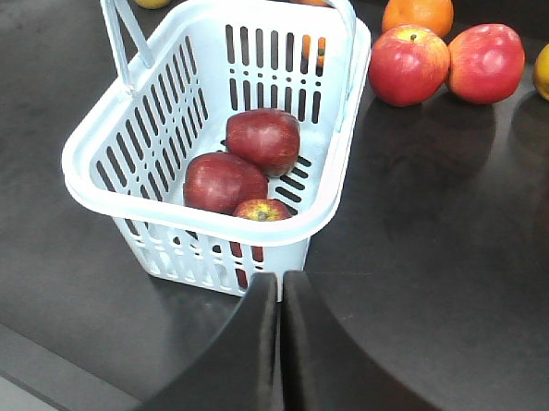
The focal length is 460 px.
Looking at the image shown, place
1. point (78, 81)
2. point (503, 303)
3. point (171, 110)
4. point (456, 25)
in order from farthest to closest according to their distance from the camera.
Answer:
point (456, 25)
point (78, 81)
point (171, 110)
point (503, 303)

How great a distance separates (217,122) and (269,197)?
12.7 cm

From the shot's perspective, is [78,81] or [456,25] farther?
[456,25]

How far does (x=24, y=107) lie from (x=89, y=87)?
0.268 ft

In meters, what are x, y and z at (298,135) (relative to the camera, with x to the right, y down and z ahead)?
(0.024, -0.071, 0.464)

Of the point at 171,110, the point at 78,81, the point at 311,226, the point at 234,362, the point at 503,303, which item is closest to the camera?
the point at 234,362

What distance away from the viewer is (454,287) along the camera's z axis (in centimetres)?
41.9

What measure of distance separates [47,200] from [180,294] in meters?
0.19

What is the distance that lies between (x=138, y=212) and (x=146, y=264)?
111 millimetres

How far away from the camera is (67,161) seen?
32.0cm

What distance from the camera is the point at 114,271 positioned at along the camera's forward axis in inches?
17.04

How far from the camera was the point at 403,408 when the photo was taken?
0.208 feet

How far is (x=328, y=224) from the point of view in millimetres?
460

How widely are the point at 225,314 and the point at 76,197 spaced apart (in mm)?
165

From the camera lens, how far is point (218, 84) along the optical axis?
0.51 meters

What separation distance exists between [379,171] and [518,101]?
22.9cm

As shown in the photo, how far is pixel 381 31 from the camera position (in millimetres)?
698

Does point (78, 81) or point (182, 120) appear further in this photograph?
point (78, 81)

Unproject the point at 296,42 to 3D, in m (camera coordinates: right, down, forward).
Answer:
(0.022, -0.163, 0.460)

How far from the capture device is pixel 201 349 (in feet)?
1.27

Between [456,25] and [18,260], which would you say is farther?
[456,25]

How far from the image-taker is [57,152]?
0.53 metres

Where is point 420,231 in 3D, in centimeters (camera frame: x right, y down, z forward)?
(14.5, 2.6, 45.6)
